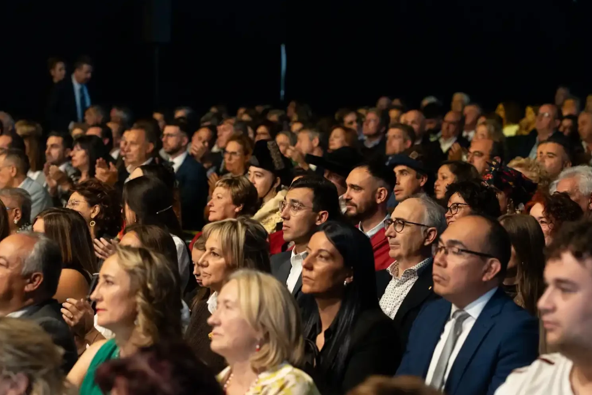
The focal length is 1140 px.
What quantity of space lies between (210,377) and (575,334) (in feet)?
2.63

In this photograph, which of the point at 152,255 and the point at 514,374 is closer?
the point at 514,374

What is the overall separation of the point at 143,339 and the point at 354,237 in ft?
2.80

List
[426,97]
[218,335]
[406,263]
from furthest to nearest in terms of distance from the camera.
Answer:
1. [426,97]
2. [406,263]
3. [218,335]

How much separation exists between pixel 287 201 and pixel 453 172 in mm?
1499

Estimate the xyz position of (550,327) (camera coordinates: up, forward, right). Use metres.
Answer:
(-0.29, 2.55, 0.57)

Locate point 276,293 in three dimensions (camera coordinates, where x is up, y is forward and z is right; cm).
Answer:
(-28, 333, -6)

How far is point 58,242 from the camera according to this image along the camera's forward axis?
4993 millimetres

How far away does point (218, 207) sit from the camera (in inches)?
237

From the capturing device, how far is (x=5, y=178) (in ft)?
24.3

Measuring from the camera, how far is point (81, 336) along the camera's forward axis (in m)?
4.56

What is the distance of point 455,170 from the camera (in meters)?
6.45

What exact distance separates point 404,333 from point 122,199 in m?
2.74

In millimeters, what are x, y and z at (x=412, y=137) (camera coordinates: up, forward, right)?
(497, 9383, 959)

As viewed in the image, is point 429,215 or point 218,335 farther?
point 429,215

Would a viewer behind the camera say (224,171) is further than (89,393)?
Yes

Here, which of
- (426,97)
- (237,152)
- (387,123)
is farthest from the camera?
(426,97)

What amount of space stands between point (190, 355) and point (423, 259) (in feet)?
7.98

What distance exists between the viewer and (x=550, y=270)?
2608mm

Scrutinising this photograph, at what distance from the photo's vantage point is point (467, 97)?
13466 millimetres

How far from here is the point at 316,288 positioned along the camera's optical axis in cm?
402

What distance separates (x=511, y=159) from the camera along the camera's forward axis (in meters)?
10.2

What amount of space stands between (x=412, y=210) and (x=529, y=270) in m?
0.58
